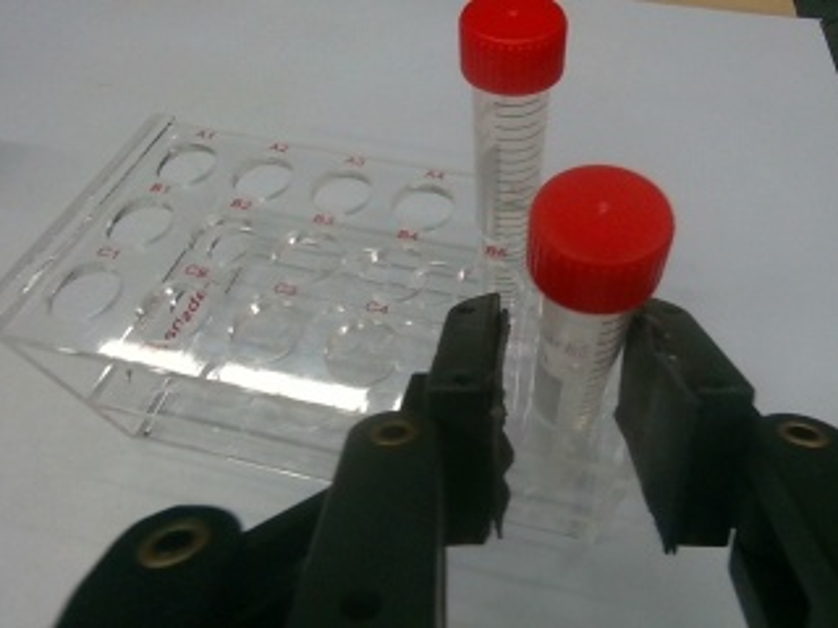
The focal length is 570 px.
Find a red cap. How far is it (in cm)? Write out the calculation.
Pixel: (603, 215)
Edge pixels: (580, 308), (615, 169)
Apparent size = sqrt((615 - 580)**2 + (308 - 169)**2) = 143 px
Physical size ~ 1.7 cm
Depth = focal length * physical size / apparent size = 570 * 1.7 / 143 = 6.8 cm
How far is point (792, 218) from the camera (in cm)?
25.4
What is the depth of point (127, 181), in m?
0.158
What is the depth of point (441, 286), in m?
0.142
